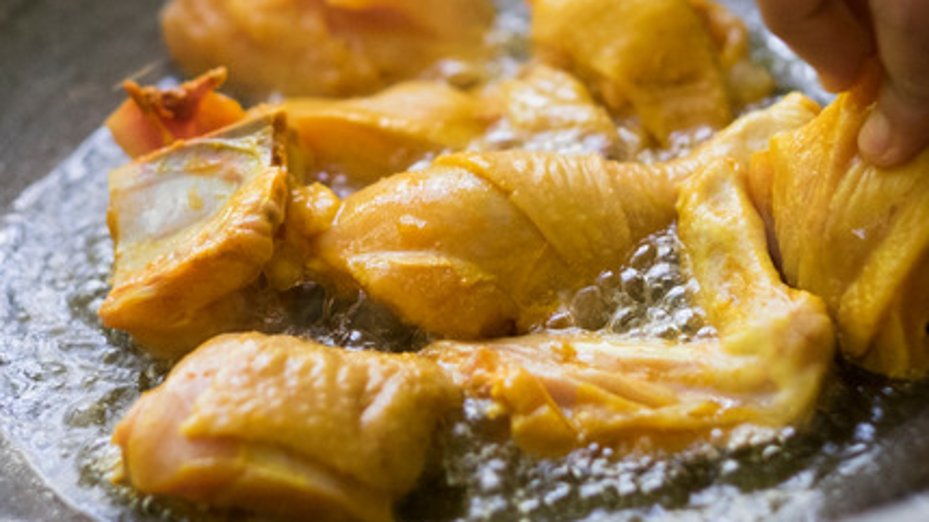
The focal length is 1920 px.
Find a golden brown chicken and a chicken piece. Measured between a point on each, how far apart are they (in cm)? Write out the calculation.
Golden brown chicken: at (509, 228), depth ≈ 37.2 cm
Chicken piece: at (670, 373), depth ≈ 35.2 cm
Offset in the image plane ≈ 3.8 cm
Depth offset = 37.2 - 35.2 = 2.0 cm
Straight-line distance = √(offset in the image plane² + depth offset²) = √(3.8² + 2.0²) = 4.3 cm
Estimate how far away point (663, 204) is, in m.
0.387
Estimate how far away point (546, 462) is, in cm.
34.7
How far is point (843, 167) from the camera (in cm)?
35.9
